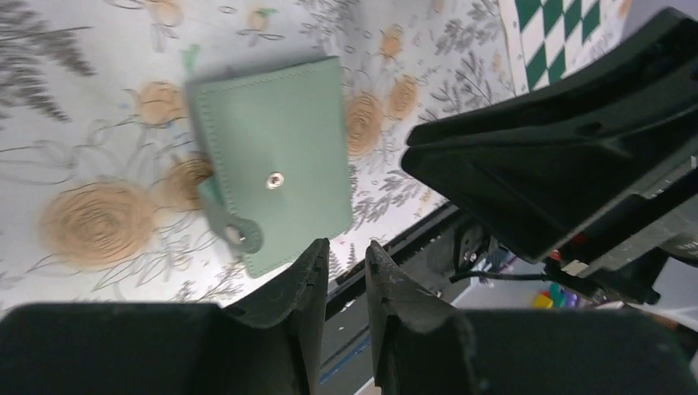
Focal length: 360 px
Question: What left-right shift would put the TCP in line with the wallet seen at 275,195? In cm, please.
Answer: left: 3.7 cm

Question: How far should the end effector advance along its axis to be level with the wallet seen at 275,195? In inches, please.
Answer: approximately 1.5 in

